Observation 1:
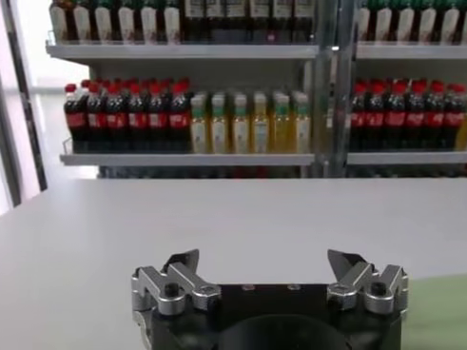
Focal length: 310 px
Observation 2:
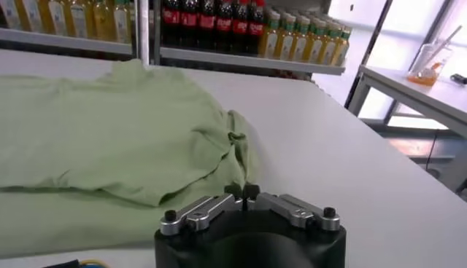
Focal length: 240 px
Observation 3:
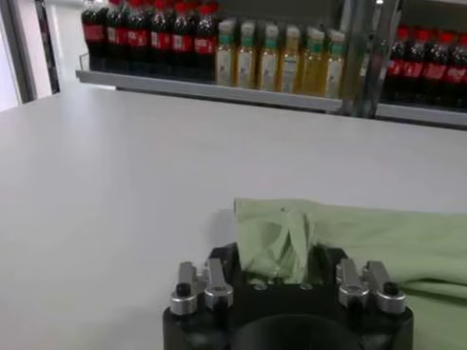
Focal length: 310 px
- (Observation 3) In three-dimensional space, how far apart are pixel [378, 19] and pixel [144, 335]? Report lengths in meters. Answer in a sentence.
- The segment joining pixel [378, 19] and pixel [144, 335] has a length of 0.94 meters.
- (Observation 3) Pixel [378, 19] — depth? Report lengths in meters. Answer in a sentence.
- The z-distance from the camera to pixel [378, 19] is 0.83 meters.
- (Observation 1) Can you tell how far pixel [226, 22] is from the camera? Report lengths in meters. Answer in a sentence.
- Seen from the camera, pixel [226, 22] lies at a depth of 1.04 meters.
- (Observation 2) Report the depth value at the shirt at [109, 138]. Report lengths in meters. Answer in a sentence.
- The camera depth at the shirt at [109, 138] is 0.30 meters.
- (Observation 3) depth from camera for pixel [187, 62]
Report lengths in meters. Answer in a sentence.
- The depth of pixel [187, 62] is 1.05 meters.
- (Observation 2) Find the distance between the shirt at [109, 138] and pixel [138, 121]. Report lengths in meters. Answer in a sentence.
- The straight-line distance between the shirt at [109, 138] and pixel [138, 121] is 0.05 meters.
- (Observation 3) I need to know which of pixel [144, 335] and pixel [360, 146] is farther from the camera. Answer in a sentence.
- Of pixel [144, 335] and pixel [360, 146], the camera is farther from pixel [360, 146].
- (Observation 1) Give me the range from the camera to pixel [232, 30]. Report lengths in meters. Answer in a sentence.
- Pixel [232, 30] lies at roughly 1.04 meters from the camera.
